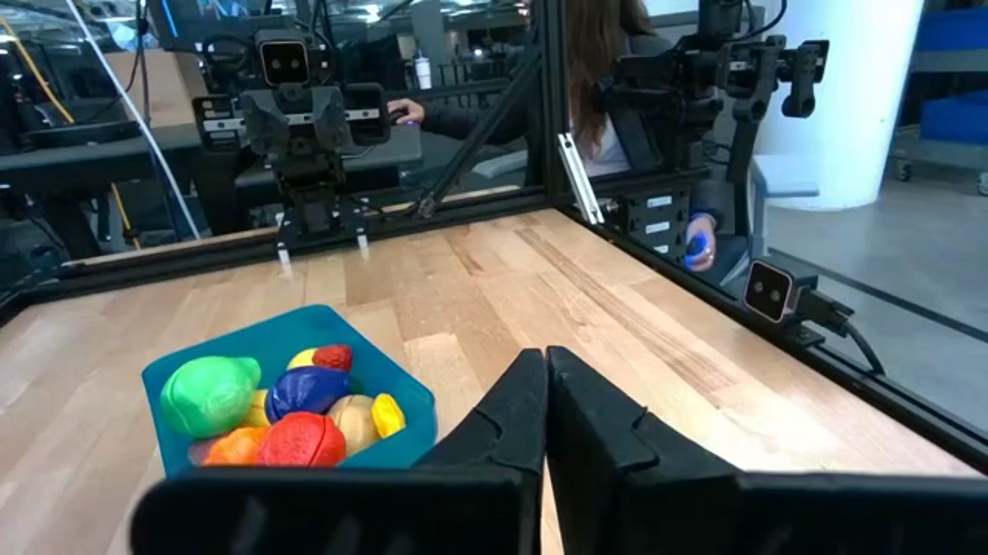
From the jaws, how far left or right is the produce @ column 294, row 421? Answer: Left by 0.118 m
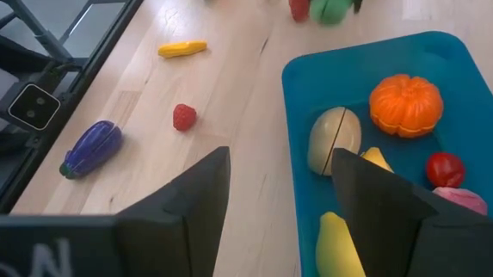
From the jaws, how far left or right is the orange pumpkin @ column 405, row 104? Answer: Right by 0.103 m
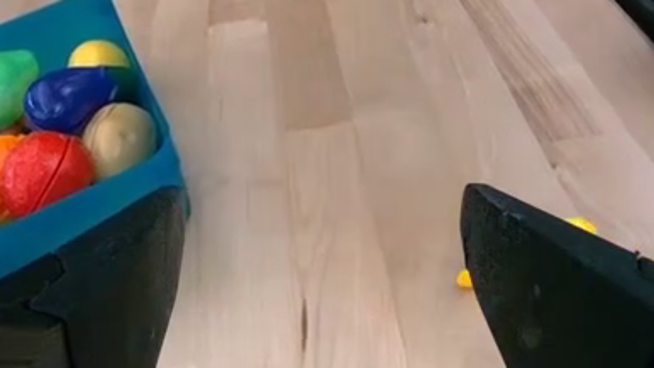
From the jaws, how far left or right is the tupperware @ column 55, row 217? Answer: Left by 0.103 m
